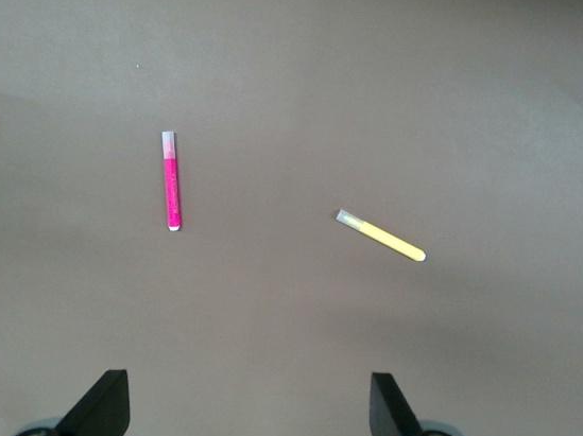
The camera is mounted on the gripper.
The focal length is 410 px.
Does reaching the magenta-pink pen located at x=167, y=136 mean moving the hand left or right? left
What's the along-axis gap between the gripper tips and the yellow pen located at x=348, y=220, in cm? 39.6
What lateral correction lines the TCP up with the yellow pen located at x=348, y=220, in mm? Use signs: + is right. +104
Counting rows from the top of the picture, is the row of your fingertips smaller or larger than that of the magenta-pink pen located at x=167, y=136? larger
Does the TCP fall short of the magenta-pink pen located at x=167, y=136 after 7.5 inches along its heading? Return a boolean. true
